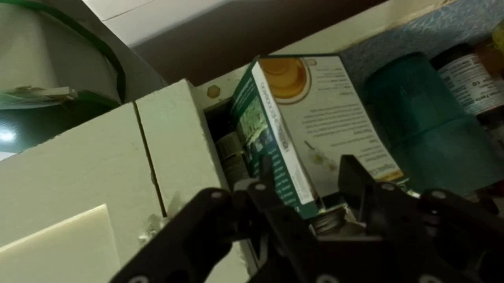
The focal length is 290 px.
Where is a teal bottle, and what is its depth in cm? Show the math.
Position in the image: (429, 122)
Edge pixels: (391, 61), (468, 194)
Span in pixels = sqrt((468 - 391)^2 + (194 - 61)^2) = 154 px
Physical span: about 14.2 cm
Depth = focal length * physical span / span in pixels = 290 * 14.2 / 154 = 26.7 cm
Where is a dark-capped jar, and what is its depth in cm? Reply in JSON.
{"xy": [468, 78], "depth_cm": 31.0}
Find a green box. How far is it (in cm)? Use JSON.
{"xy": [330, 106], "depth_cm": 20.2}
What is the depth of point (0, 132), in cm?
38.4
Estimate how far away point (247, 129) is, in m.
0.223
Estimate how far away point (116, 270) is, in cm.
21.4
